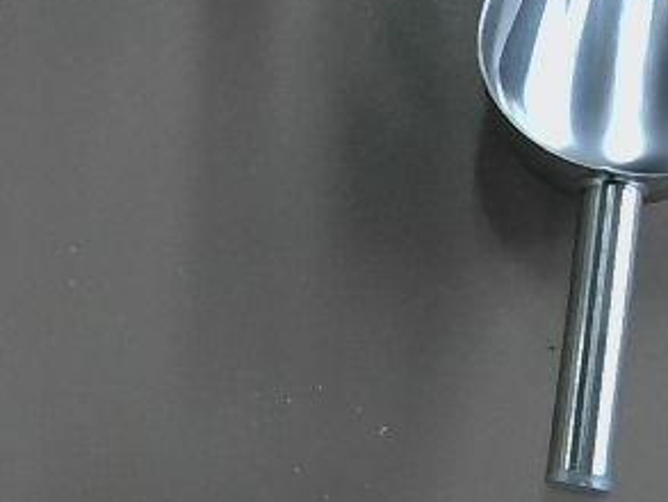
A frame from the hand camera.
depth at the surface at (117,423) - 36.1 cm.
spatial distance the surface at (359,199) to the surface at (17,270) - 12.4 cm.
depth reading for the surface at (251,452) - 35.6 cm.
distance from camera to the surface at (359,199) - 37.4 cm.
